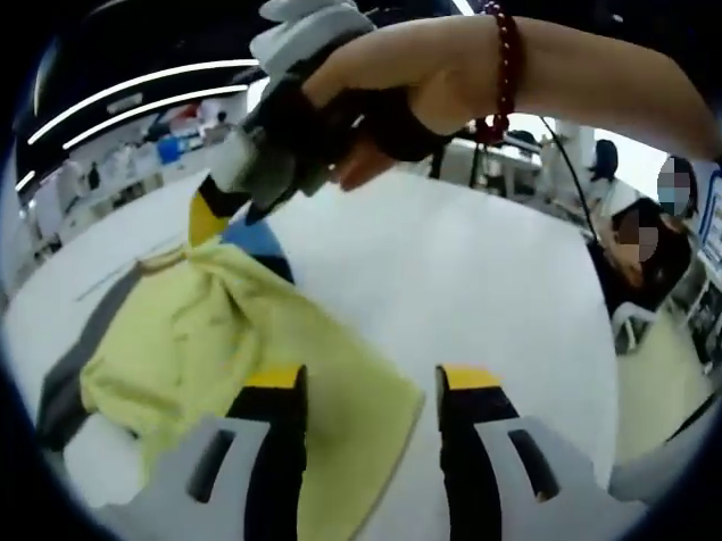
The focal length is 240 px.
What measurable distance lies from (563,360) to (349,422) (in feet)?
0.543

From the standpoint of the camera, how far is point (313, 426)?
108mm

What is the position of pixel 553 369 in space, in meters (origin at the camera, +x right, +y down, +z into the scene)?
(0.141, 0.076, 0.125)

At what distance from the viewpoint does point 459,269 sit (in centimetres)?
23.0

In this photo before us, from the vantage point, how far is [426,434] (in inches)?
4.16

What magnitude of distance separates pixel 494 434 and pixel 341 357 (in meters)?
0.106

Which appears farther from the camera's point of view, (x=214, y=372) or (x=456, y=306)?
(x=456, y=306)

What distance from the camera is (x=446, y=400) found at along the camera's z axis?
81 millimetres

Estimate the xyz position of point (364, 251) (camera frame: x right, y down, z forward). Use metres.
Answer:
(0.004, -0.020, 0.258)

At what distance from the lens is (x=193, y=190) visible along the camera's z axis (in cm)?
51.9

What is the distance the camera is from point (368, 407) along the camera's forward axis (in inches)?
4.66

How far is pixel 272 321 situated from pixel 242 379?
0.047 meters

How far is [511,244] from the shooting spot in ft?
0.899

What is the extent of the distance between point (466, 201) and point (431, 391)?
374 millimetres

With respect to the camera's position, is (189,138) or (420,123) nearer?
(420,123)

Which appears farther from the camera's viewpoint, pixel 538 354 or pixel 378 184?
pixel 378 184

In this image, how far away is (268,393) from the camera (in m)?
0.083
